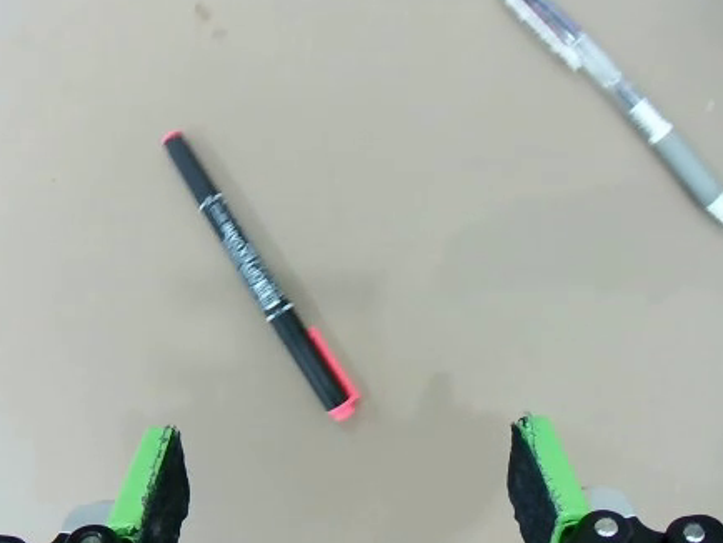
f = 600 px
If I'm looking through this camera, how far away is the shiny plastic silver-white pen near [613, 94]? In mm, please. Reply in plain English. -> 224 mm from the camera.
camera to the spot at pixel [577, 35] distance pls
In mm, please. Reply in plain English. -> Around 223 mm.
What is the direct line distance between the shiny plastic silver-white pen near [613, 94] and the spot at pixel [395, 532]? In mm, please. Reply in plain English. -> ~200 mm
